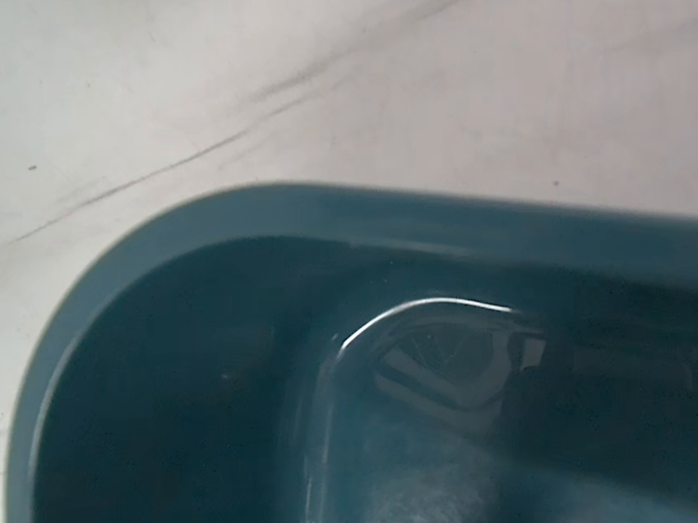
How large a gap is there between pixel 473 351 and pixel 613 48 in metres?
0.064

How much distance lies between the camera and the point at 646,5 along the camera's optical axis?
4.04 inches

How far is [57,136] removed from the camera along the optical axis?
0.568ft

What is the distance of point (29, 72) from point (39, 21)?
0.013 m

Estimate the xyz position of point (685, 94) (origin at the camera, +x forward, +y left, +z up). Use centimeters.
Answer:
(9.9, -6.4, 3.0)

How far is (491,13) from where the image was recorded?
11.7 centimetres

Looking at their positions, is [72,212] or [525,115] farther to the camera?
[72,212]

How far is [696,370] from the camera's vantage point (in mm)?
98

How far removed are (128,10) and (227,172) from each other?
46 millimetres

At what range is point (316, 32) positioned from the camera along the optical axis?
0.442 ft

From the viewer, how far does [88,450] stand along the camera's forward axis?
0.302 feet

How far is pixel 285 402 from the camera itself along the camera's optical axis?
13.0 cm

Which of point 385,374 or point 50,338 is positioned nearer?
point 50,338

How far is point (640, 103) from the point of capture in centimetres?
10.3

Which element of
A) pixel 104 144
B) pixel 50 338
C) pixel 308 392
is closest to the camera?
pixel 50 338

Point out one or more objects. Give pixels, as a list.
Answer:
- box [449, 217]

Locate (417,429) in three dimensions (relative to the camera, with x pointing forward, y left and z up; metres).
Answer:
(0.126, -0.016, -0.037)

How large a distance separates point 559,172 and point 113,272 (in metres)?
0.082
